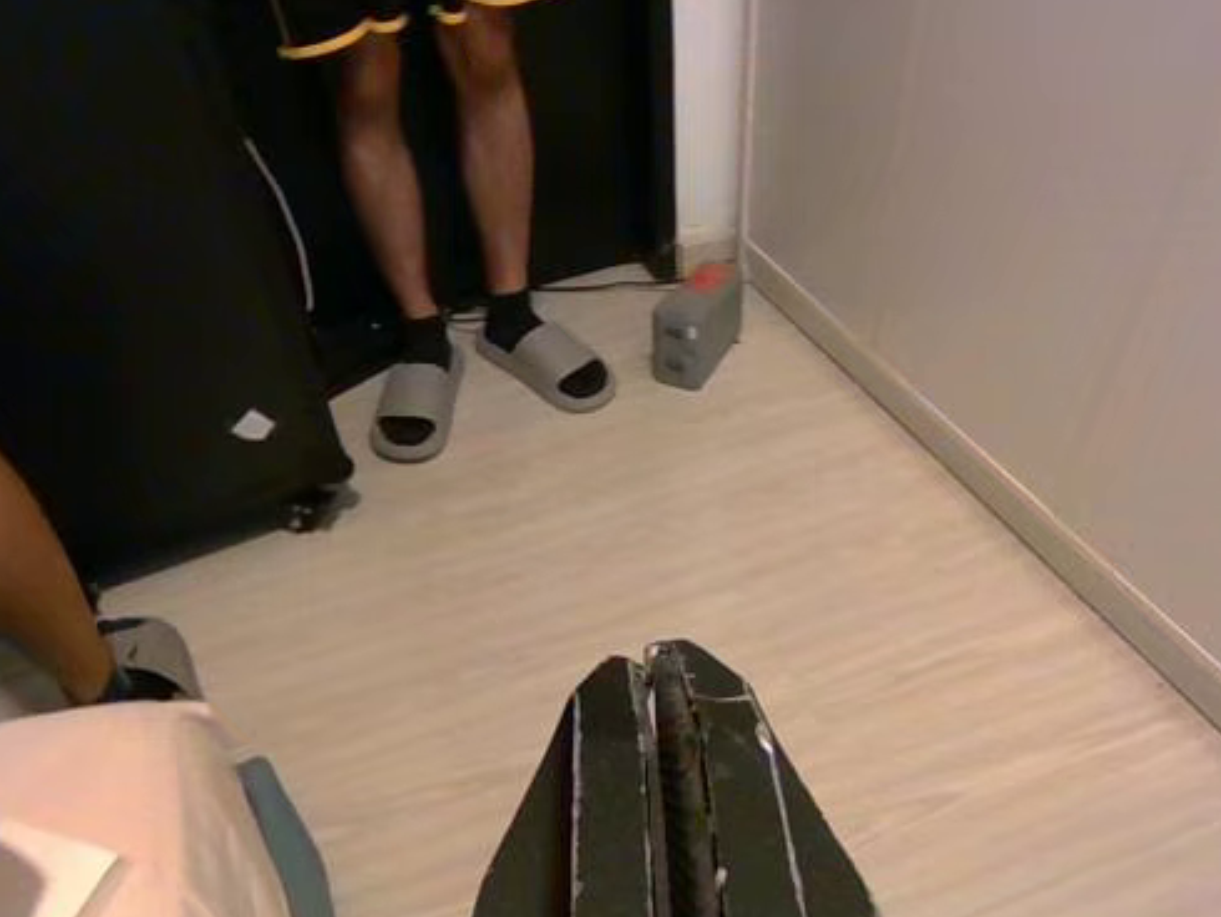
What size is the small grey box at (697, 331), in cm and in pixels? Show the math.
Actual span: about 16.6 cm
Edges: (697, 272), (697, 389)
Span in pixels = 389 - 272 = 117 px
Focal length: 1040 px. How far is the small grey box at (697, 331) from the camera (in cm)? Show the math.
Distance = focal length * actual span / span in pixels = 1040 * 16.6 / 117 = 147.6 cm
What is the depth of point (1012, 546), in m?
1.242
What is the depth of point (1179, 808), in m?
0.987
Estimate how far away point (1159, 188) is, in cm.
89.6
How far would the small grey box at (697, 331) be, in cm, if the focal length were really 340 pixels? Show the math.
Distance = focal length * actual span / span in pixels = 340 * 16.6 / 117 = 48.2 cm
